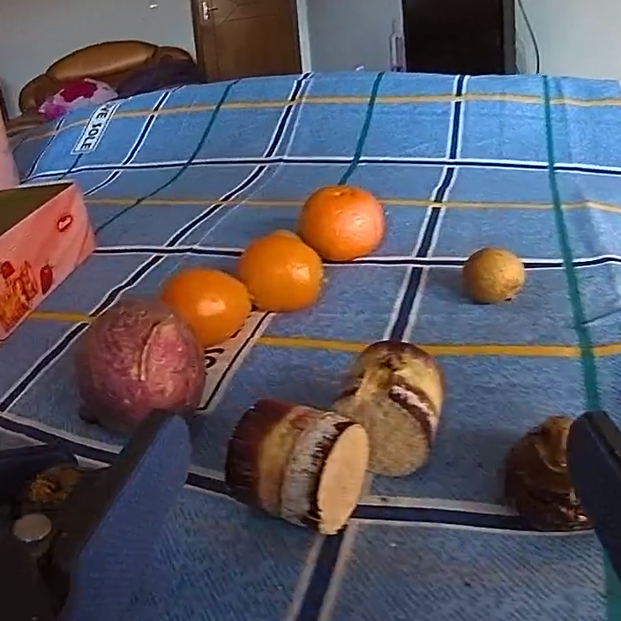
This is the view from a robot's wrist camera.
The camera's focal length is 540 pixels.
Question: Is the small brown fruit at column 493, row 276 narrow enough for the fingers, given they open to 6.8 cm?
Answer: yes

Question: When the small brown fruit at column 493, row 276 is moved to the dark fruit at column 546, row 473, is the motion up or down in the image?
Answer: down

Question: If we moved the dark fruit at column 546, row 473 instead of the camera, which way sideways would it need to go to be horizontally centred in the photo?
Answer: left

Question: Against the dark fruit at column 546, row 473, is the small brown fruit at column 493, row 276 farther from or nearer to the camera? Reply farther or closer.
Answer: farther

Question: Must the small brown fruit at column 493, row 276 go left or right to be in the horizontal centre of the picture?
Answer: left

